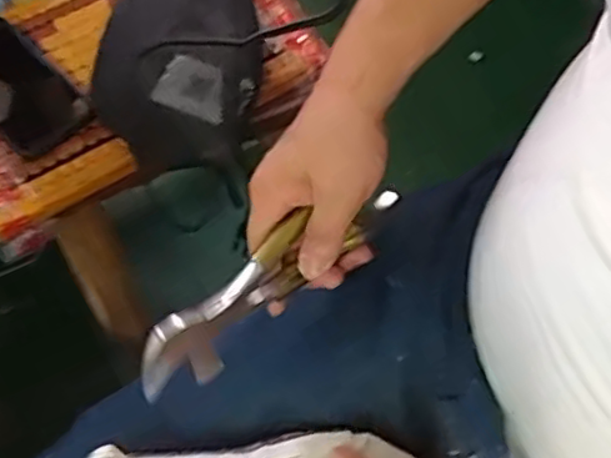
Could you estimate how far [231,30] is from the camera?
668 mm

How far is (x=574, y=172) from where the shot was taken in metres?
0.334

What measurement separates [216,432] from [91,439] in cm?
10.5

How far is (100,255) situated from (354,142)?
427mm

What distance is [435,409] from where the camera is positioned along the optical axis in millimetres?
441

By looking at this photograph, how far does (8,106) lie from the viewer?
1.295 m

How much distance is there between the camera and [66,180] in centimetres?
65.3

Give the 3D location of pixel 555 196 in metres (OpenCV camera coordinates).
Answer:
(0.118, -0.015, 0.342)

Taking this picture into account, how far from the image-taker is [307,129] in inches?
16.96

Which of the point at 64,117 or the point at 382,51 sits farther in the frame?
the point at 64,117

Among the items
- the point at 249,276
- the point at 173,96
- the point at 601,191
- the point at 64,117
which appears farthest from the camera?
the point at 64,117

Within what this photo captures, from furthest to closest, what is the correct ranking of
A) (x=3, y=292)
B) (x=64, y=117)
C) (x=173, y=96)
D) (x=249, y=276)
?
(x=64, y=117) > (x=3, y=292) > (x=173, y=96) > (x=249, y=276)

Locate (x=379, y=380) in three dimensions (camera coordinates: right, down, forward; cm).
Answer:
(4.6, 9.4, 45.5)

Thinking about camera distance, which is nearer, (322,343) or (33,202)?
(322,343)

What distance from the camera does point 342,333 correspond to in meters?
0.459

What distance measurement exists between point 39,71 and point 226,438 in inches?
40.72

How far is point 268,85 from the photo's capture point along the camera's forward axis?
686 millimetres

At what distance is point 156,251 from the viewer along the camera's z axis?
36.76 inches

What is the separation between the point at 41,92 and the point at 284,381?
1044mm

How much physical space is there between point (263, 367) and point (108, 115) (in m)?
0.312

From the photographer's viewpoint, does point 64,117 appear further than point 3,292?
Yes

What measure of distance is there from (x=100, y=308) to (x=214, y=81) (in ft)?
0.989

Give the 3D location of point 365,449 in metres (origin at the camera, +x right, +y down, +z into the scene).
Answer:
(0.037, 0.134, 0.446)
